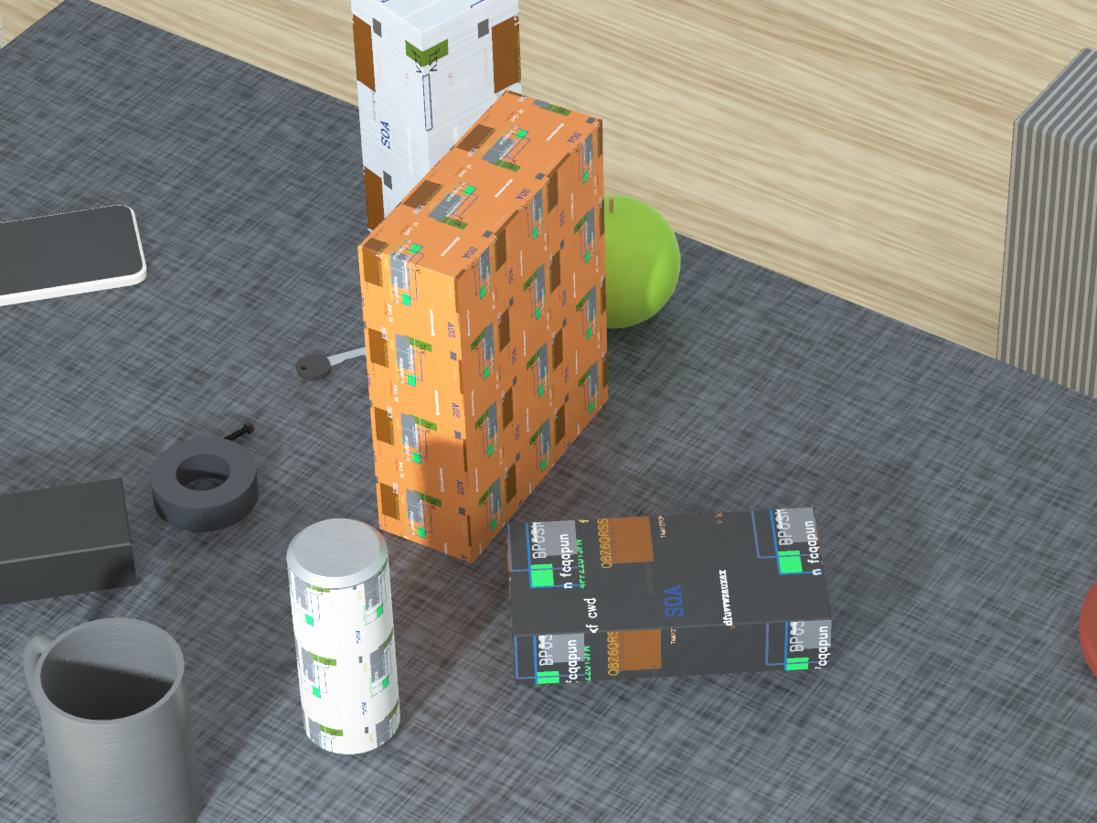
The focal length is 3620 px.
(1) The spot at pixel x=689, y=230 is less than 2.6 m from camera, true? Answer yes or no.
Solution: No.
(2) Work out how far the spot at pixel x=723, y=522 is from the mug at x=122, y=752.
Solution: ~0.38 m.
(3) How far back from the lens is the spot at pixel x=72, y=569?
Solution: ~2.05 m.
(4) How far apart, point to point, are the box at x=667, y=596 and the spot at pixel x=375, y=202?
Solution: ~0.41 m.
